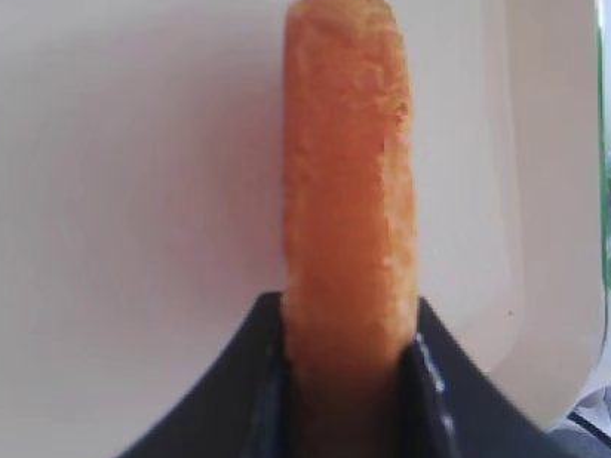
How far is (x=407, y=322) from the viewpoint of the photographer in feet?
0.313

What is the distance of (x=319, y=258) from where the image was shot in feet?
0.303

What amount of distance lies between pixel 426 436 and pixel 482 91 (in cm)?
13.7

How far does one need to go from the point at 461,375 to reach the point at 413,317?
0.034 feet

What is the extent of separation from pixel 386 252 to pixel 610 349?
0.678 feet

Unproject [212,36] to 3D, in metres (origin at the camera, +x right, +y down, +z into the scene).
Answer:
(-0.020, -0.041, 0.154)

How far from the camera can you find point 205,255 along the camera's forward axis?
6.80 inches

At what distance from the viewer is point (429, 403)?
8.5cm

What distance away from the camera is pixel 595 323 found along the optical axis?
0.234 m

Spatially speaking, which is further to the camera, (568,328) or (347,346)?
(568,328)

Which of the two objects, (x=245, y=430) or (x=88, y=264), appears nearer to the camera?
(x=245, y=430)

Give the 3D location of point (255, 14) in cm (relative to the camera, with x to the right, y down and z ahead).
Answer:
(-1.1, -4.7, 15.7)

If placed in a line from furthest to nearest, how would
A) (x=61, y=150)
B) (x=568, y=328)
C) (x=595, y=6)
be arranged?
1. (x=568, y=328)
2. (x=595, y=6)
3. (x=61, y=150)

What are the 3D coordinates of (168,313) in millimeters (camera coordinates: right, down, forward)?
(-32, 19, 174)

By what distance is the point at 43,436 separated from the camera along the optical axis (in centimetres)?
16.8

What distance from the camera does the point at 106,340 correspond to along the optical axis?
0.168 m

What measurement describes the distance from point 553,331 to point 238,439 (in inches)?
7.34

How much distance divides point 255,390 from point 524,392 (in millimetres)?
178

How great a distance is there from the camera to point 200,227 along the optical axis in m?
0.170

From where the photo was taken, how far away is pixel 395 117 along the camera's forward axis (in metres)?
0.095

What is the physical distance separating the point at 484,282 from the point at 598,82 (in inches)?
2.82

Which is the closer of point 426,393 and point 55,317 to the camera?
point 426,393

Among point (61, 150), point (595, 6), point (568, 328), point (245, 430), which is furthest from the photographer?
point (568, 328)
